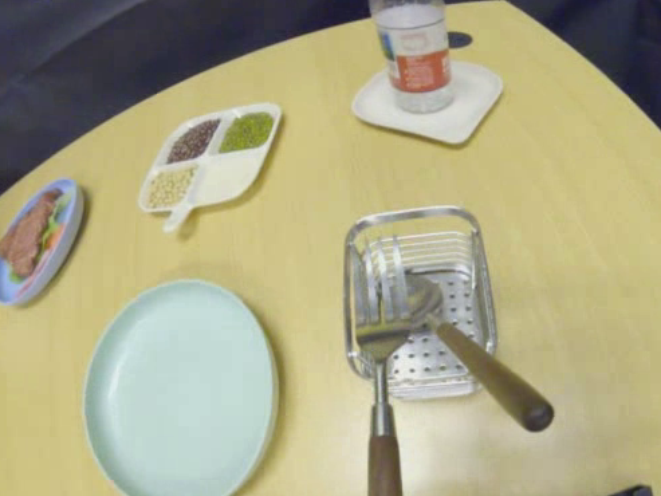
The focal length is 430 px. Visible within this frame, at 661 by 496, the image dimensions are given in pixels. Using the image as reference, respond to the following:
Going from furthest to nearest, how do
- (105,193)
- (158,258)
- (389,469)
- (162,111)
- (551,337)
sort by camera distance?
(162,111), (105,193), (158,258), (551,337), (389,469)

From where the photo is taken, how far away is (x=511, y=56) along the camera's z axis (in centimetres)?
46.5

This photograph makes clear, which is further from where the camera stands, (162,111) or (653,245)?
(162,111)

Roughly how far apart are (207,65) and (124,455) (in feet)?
2.514

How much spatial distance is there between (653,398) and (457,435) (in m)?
0.142

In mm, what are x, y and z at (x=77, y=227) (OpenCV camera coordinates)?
(-327, -53, 489)

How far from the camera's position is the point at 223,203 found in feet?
1.434

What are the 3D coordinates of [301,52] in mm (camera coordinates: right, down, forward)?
(-59, -351, 601)

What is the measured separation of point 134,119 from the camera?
2.111 feet

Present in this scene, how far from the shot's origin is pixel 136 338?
1.191 ft

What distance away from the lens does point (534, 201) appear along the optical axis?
330mm

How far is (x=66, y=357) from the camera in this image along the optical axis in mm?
399

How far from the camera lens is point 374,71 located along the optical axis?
508 millimetres

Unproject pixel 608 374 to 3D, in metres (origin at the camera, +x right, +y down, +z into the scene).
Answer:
(0.184, 0.089, 0.233)

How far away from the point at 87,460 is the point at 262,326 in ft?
0.785

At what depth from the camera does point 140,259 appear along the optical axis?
17.06 inches

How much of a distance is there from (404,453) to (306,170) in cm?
30.8

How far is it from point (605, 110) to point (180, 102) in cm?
57.6

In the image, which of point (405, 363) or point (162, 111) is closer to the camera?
point (405, 363)

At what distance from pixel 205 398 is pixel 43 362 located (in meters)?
0.263

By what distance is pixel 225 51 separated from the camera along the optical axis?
0.741 m

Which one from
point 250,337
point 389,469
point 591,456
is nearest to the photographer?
point 389,469

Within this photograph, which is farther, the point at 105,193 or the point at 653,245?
the point at 105,193
